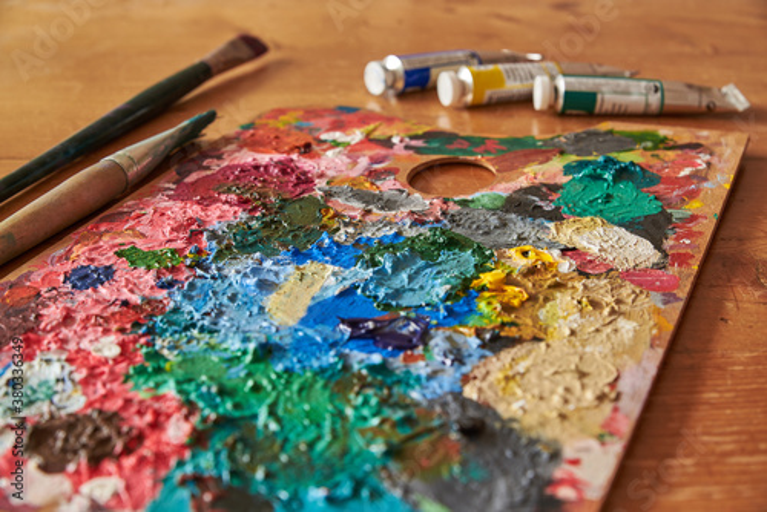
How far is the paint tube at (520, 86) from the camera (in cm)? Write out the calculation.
Edges: (436, 92), (637, 73)
Real size ~ 9.7 cm
Size in the image = sqrt((637 - 436)**2 + (92 - 73)**2) = 202 px
Focal length ~ 950 px
Depth = focal length * real size / size in the image = 950 * 9.7 / 202 = 45.6 cm
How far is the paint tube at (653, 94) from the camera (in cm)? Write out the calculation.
Edges: (531, 93), (748, 102)
Real size ~ 10.2 cm
Size in the image = sqrt((748 - 531)**2 + (102 - 93)**2) = 217 px
Depth = focal length * real size / size in the image = 950 * 10.2 / 217 = 44.7 cm
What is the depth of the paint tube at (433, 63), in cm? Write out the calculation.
Edges: (363, 72), (541, 59)
Real size ~ 9.0 cm
Size in the image = sqrt((541 - 363)**2 + (72 - 59)**2) = 178 px
Depth = focal length * real size / size in the image = 950 * 9.0 / 178 = 48.0 cm
